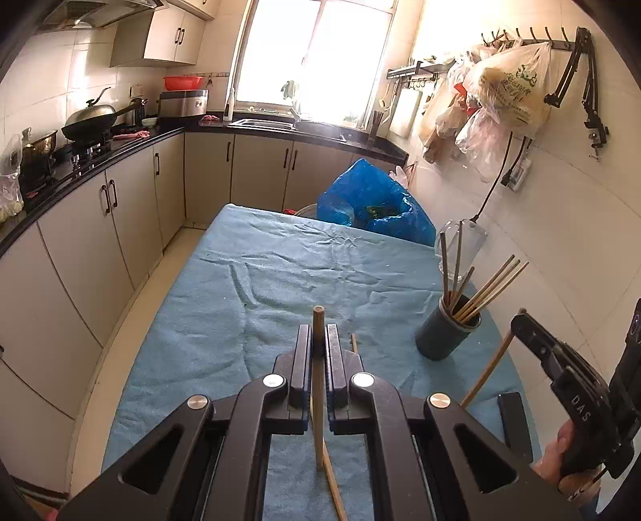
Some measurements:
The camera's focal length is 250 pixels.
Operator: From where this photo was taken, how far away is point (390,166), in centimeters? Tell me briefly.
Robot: Looking through the camera, point (390,166) is about 142.7 cm away.
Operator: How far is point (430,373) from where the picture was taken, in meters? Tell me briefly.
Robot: Relative to the camera, point (430,373) sits at a depth of 0.352 m.
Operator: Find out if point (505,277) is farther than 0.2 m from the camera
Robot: Yes.
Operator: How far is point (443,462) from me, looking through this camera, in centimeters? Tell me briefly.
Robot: The range from the camera to point (443,462) is 4.3 cm.
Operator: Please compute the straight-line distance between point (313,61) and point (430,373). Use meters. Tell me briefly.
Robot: In the real scene, point (313,61) and point (430,373) are separated by 2.140 m, point to point.
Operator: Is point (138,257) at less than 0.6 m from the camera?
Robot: No.
